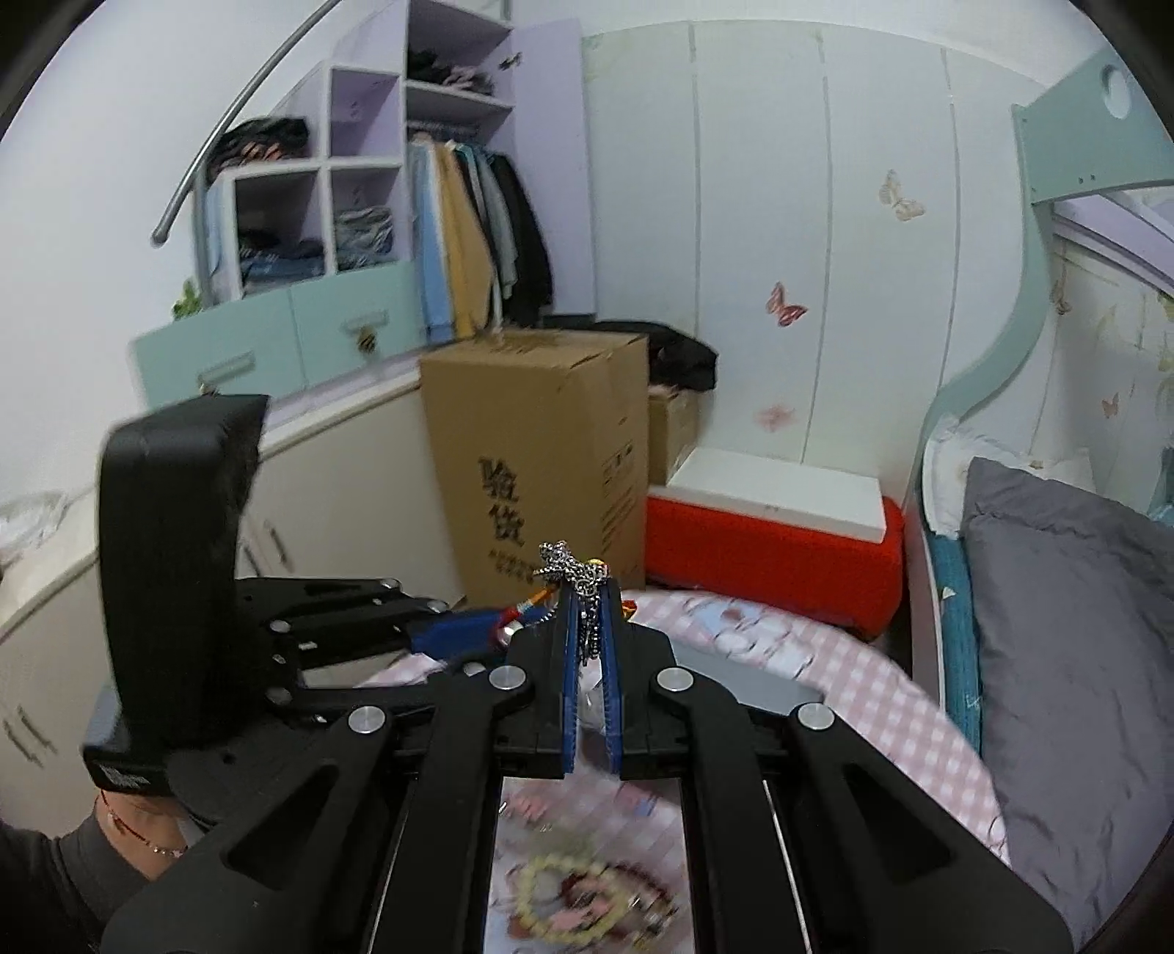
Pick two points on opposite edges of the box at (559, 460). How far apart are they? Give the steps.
Physical size ≈ 51.8 cm
Edge pixels: (438, 478), (646, 448)
Size in the image = sqrt((646 - 438)^2 + (478 - 448)^2) = 210 px
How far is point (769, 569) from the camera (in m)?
1.138
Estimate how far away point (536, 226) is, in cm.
124.1
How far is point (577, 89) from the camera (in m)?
1.042
